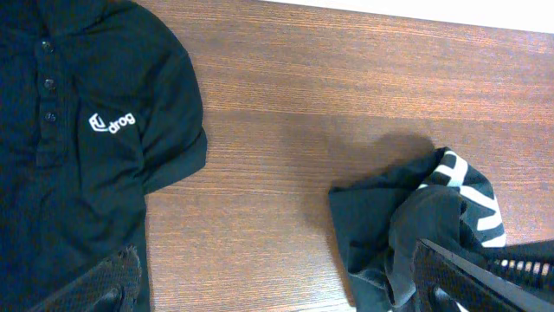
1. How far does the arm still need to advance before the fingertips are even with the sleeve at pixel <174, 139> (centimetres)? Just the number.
22.6
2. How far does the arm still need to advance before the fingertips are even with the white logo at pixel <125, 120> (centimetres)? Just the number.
22.3
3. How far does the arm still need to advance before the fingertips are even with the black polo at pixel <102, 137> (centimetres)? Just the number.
21.2
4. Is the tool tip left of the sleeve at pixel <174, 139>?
No
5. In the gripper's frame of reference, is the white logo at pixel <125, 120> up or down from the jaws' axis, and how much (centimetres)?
down by 2.8
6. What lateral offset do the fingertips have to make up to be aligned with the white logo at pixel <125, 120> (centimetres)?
left by 16.7
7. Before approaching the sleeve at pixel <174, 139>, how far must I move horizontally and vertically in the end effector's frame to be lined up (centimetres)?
left by 11.8 / down by 5.3
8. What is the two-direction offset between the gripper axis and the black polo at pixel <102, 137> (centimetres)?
left by 19.1 / down by 4.4
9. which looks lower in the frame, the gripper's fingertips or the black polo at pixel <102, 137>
The gripper's fingertips
